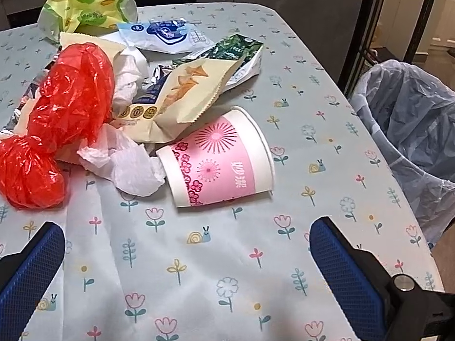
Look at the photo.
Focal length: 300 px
Determine the length of the blue-and-white pouch.
0.135m
Now find how far the tan snack wrapper located at 184,95 is from the red plastic bag located at 57,129.
0.106m
Out of the tan snack wrapper and the yellow-green bag located at 86,10, which is closer in?
the tan snack wrapper
What's the depth to the crumpled white bag located at 130,166?
0.254m
closer to camera: the pink paper cup or the table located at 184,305?
the table
